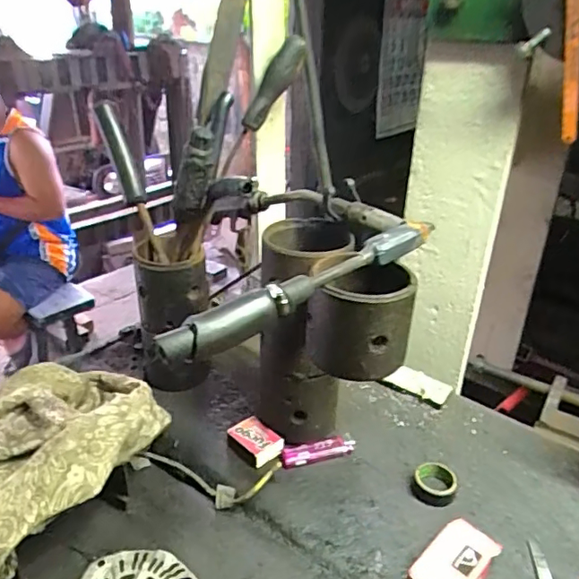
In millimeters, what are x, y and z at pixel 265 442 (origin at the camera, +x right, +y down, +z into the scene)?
(-25, 163, 578)

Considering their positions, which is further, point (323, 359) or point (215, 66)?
point (215, 66)

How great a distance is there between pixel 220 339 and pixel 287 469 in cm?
25.1

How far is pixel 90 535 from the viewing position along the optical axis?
50.1cm

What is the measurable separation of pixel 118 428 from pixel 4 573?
0.13 meters

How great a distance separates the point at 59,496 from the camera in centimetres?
42.6

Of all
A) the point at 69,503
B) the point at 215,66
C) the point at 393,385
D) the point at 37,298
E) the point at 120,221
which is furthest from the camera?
the point at 120,221

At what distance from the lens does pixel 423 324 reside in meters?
0.82

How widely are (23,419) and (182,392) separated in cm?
21.6

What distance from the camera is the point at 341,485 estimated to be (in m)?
0.55

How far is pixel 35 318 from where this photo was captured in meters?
2.12

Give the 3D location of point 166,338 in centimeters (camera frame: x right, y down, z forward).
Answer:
(-7.9, 3.1, 34.8)

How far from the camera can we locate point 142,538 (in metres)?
0.50

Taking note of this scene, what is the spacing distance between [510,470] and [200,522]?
323 mm

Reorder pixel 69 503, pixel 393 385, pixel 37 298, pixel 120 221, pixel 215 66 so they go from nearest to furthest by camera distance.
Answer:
1. pixel 69 503
2. pixel 215 66
3. pixel 393 385
4. pixel 37 298
5. pixel 120 221

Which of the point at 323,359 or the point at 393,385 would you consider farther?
the point at 393,385

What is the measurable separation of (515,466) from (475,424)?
0.205 ft

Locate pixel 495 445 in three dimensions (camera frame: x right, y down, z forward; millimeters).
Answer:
(227, 172, 598)

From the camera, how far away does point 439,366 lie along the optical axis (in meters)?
0.83

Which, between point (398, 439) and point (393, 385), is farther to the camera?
point (393, 385)

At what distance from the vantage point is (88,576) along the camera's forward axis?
43.2cm

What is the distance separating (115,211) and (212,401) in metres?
2.35

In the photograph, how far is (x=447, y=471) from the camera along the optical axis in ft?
1.81
